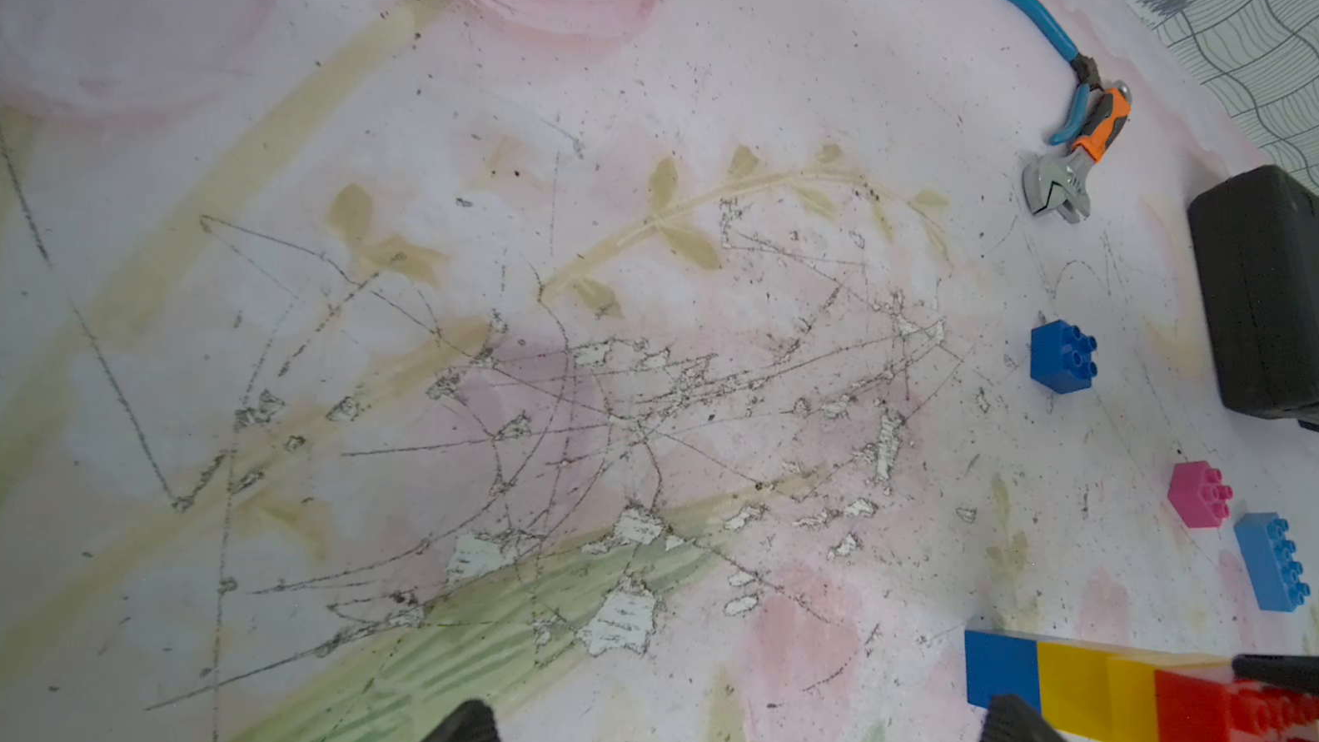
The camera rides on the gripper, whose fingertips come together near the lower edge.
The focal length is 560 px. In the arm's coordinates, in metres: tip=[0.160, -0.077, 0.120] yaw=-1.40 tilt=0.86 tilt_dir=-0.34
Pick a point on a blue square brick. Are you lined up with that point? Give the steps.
Blue square brick: at (1060, 346)
Spot straight below the gripper: (576, 651)
Error right in the picture ≈ 0.267 m
Error up in the picture ≈ 0.144 m
Picture right, in the arm's axes = (cos(yaw), sin(yaw)) = (cos(-1.40), sin(-1.40)) = (0.170, -0.985)
Picture up, in the arm's axes = (-sin(yaw), cos(yaw)) = (0.985, 0.170)
Move = error right × picture right + error up × picture up = 0.267 × (0.170, -0.985) + 0.144 × (0.985, 0.170) = (0.187, -0.239) m
New position = tip + move = (0.160, -0.077) + (0.187, -0.239) = (0.347, -0.316) m
Length of the move = √(0.187² + (-0.239)²) = 0.303 m
Lined up (within 0.02 m)? 0.303 ≥ 0.02, so no
